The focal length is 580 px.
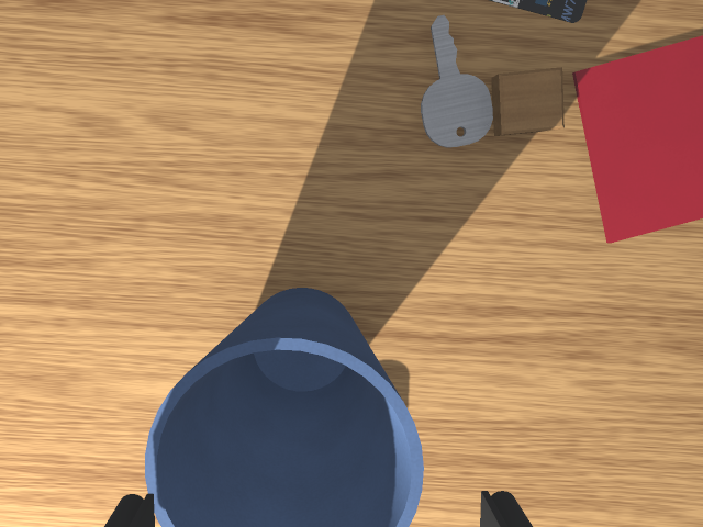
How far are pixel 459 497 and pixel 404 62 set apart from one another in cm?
19.3

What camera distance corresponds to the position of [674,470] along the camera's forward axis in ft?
0.88

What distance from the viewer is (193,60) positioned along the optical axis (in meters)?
0.23

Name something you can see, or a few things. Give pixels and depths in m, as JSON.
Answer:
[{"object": "tile", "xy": [679, 133], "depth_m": 0.241}, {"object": "key", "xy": [454, 97], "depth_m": 0.235}, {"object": "cup", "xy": [286, 428], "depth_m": 0.220}, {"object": "block", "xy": [527, 101], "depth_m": 0.227}]

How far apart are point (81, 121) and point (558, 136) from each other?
0.645 ft

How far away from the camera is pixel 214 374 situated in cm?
18.6

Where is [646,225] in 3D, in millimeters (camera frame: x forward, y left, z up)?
(247, -122, 16)

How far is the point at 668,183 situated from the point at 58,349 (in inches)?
10.56

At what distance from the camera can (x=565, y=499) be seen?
26.9 centimetres

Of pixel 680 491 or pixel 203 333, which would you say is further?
pixel 680 491

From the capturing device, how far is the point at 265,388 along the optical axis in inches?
9.46

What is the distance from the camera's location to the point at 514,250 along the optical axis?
24.9 centimetres

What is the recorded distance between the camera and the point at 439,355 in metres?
0.26

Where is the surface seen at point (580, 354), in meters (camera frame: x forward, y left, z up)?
(0.258, -0.100, -0.040)

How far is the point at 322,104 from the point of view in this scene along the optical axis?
23.6 cm

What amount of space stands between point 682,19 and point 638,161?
0.06 m

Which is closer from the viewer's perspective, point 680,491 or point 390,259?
point 390,259
